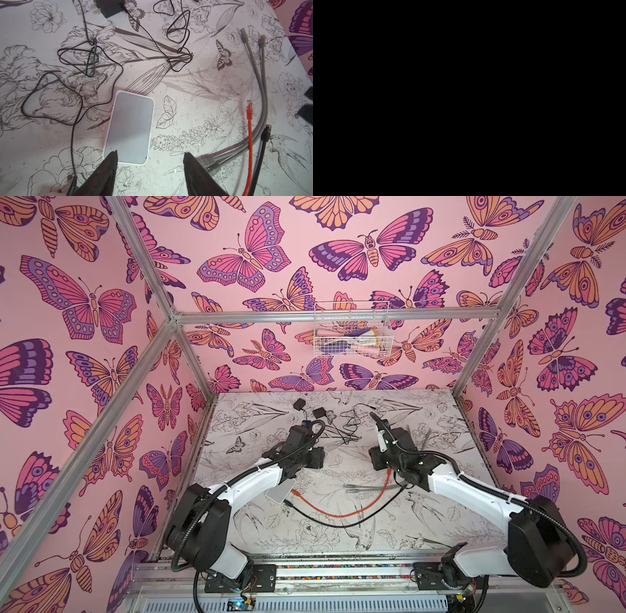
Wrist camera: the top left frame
- Relative to my gripper, is the orange plug at [249, 110] on the left or the right?
[A] right
[B] left
- [A]
- distance camera the white switch at [130, 129]
[A] 91.6 cm
[B] 17.6 cm
[C] 52.9 cm
[D] 30.5 cm
- [B]
- In this picture, the white switch at [130, 129] is left of the gripper or right?
[A] left
[B] right
- [A]
